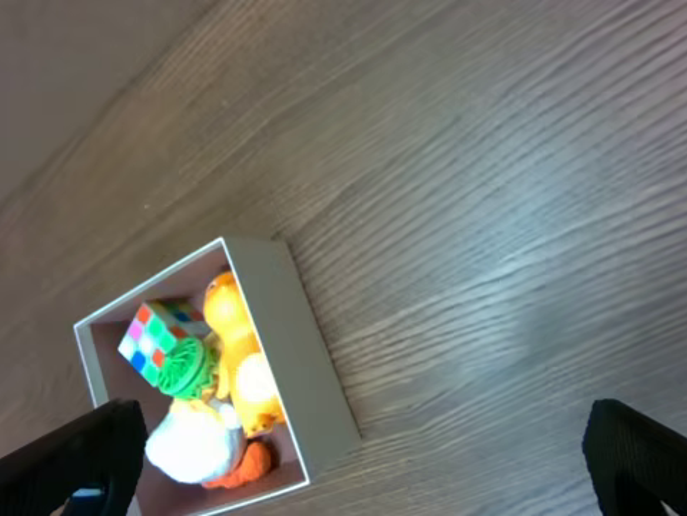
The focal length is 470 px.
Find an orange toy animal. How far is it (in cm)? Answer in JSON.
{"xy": [245, 381], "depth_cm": 36.9}
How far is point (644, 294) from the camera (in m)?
0.321
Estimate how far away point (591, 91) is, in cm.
33.9
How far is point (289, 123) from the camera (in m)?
0.446
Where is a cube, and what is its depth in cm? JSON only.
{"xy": [169, 321], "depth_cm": 43.1}
